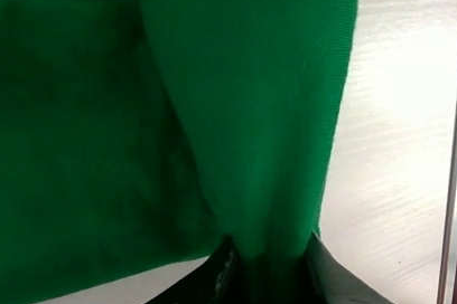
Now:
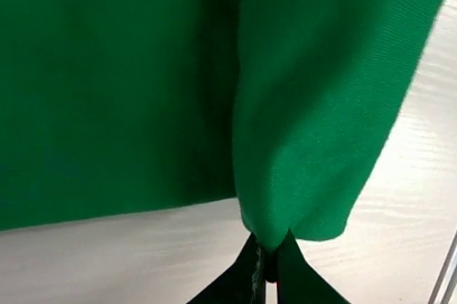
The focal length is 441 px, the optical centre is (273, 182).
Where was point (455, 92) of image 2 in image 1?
[376, 29]
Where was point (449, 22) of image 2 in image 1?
out of view
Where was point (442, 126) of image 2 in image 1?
[375, 72]
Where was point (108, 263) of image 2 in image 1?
out of view
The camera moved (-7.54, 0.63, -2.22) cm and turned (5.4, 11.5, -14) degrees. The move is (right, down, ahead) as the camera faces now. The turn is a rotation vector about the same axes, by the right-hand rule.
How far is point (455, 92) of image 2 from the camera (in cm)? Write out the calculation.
Match in image 1: (376, 29)
Lens distortion: small
Corrected for the turn = (376, 29) rotated by (-5.4, -11.5, 14) degrees = (312, 95)
Parallax in x = 312 - 455 = -143 px
Pixels from centre = 312 - 273 = 39 px
Depth = (focal length * move right - pixels from centre * move ahead) / parallax = (441 * (-7.54) - 39 * (-2.22)) / (-143) = (-3325.14 - (-86.58)) / (-143) = -3238.56 / (-143) = 22.6 cm
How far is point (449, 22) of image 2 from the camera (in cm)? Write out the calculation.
Match in image 1: out of view, so can't triangulate
Depth: about 20.3 cm
